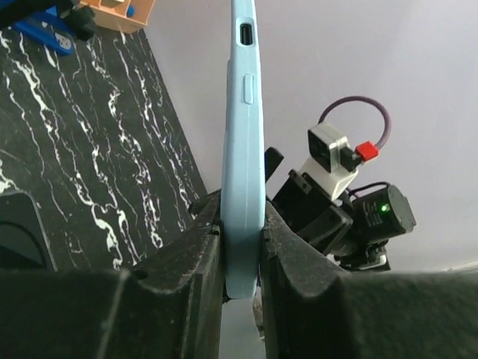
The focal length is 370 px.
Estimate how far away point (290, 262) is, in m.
0.08
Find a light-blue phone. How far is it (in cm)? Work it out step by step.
Pixel: (244, 169)
Edge pixels: (224, 143), (263, 143)
Apparent size = 263 - 224 = 39 px
Actual size ≈ 1.3 cm
Distance from the camera = focal length · actual size / apparent size = 370 · 1.3 / 39 = 12.3 cm
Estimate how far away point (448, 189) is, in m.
0.78
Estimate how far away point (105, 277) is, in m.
0.03
